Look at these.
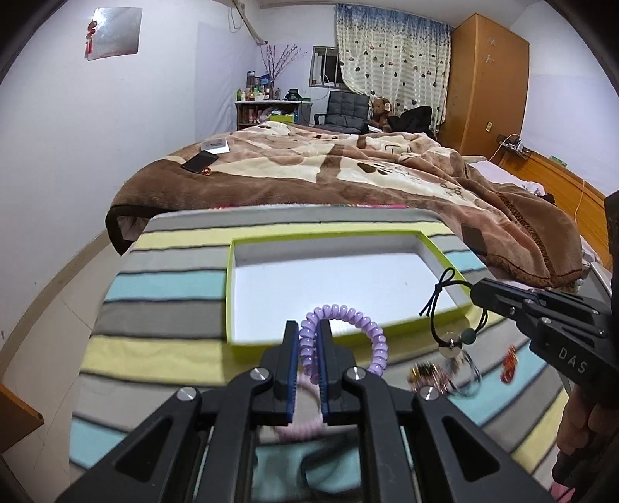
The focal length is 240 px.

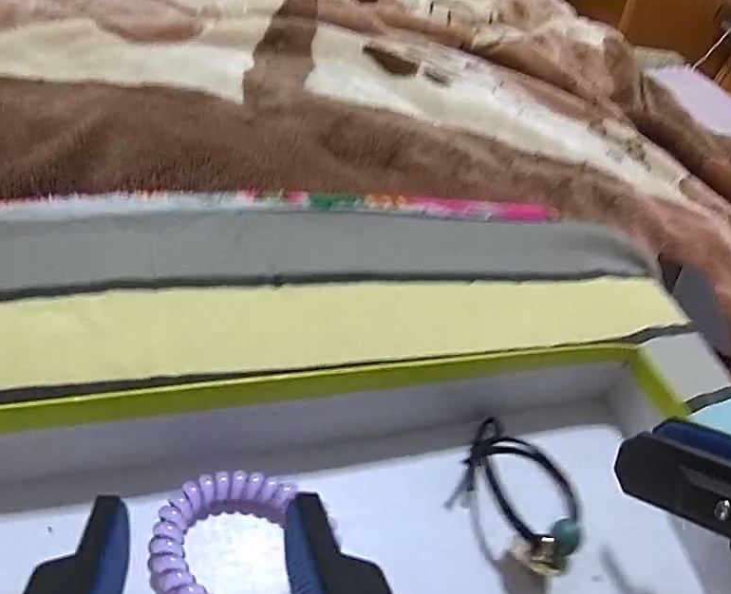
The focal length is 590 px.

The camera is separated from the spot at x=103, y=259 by 8.9 inches.
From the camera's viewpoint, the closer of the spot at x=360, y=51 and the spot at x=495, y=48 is the spot at x=360, y=51.
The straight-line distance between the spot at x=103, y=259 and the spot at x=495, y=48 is 36.2 inches.
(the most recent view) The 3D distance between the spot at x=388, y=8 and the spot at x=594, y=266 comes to 34.4 inches.
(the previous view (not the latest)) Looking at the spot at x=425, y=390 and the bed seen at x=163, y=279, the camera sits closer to the spot at x=425, y=390.
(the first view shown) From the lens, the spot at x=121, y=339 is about 7.4 inches away.
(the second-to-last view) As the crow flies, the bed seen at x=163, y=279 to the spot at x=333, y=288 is 8.4 inches.
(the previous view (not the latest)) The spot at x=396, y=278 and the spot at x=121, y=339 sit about 13.3 inches from each other.
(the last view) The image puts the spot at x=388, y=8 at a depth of 41.1 inches.
